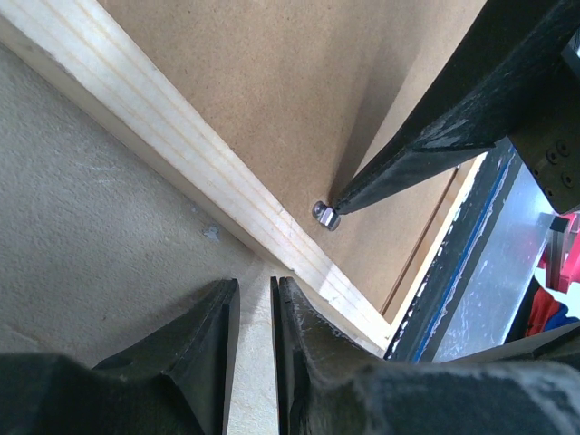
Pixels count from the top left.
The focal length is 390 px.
**Question:** From the camera's point of view, is the spot at [425, 256] or the spot at [201, 304] farther away?
**Answer:** In terms of distance to the camera, between the spot at [201, 304] and the spot at [425, 256] the larger belongs to the spot at [425, 256].

**Question:** I need to know if the spot at [221, 274] is closer than 6 centimeters to the camera.
**Answer:** No

**Question:** Depth estimate for the spot at [568, 48], please. (in centimeters)
**Answer:** The camera is separated from the spot at [568, 48] by 12.2 centimeters.

**Question:** From where this photo was taken, how far away is the spot at [75, 291], in centimeters?
**Answer:** The picture puts the spot at [75, 291] at a depth of 10.5 centimeters.

**Question:** The spot at [375, 48] closer than 30 centimeters to the lens?
**Answer:** Yes

**Question:** How far does the camera sit from the spot at [151, 413], in centimeters?
**Answer:** Along the camera's viewing axis, the spot at [151, 413] is 5.0 centimeters out.

**Question:** Now find how far the spot at [75, 291] is from the spot at [201, 304]. (in centimeters)
**Answer:** The actual distance between the spot at [201, 304] and the spot at [75, 291] is close to 3.5 centimeters.

